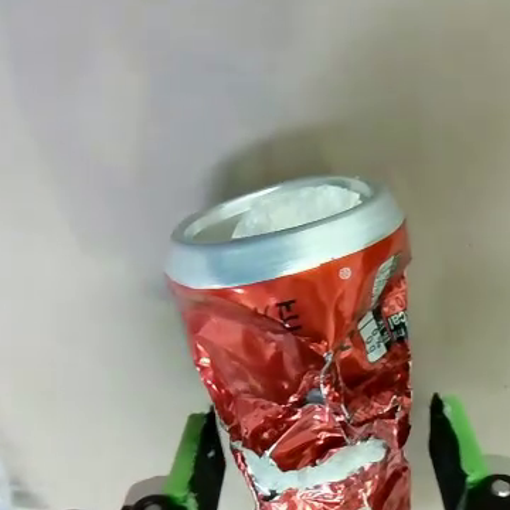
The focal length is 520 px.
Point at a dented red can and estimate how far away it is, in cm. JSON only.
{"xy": [299, 384], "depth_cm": 10.9}
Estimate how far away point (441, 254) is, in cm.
13.7
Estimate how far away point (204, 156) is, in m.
0.124
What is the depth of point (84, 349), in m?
0.165
